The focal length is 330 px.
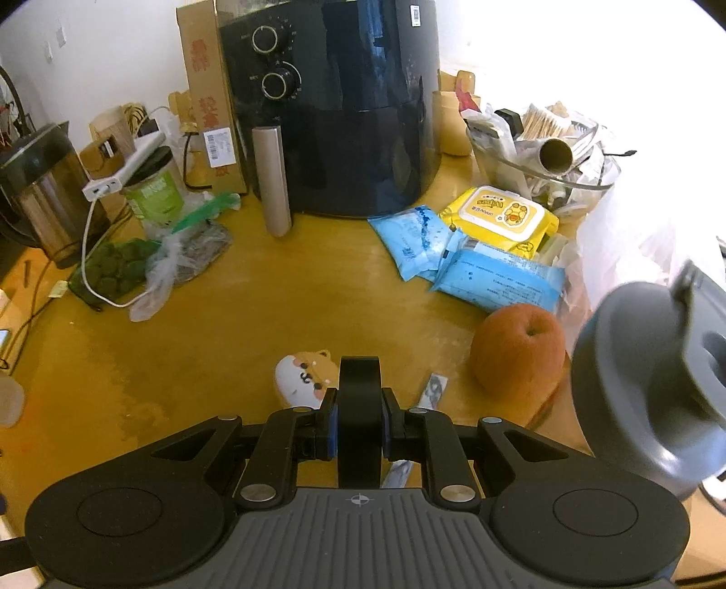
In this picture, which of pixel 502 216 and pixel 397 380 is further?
pixel 502 216

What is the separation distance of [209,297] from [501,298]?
311 millimetres

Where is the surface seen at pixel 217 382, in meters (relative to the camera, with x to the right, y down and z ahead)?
(-0.133, 0.063, 0.297)

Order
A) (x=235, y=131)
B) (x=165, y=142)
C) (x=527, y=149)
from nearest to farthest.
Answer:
(x=527, y=149), (x=235, y=131), (x=165, y=142)

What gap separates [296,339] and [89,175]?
383 millimetres

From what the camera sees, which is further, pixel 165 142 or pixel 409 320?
pixel 165 142

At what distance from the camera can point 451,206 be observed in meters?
0.391

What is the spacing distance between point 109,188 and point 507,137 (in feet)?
1.611

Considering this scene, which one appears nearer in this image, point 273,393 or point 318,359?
point 318,359

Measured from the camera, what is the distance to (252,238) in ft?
1.396

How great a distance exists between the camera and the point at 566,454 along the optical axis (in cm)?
6.5

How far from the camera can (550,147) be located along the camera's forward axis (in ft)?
0.754

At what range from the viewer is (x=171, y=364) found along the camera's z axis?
0.312m

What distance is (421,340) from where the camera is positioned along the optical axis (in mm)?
308

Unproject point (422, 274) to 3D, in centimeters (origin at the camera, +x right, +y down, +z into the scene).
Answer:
(6.6, -4.2, 34.9)

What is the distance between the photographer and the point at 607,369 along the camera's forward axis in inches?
3.53

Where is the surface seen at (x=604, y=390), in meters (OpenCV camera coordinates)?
(0.079, 0.025, 0.087)

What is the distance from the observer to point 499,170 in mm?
358

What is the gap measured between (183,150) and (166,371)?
0.543m

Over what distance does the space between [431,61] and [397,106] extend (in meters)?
0.095

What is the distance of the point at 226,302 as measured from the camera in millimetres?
359

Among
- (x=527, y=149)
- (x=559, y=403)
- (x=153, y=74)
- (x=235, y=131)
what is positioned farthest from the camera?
(x=153, y=74)

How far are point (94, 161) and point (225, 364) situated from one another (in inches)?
13.01
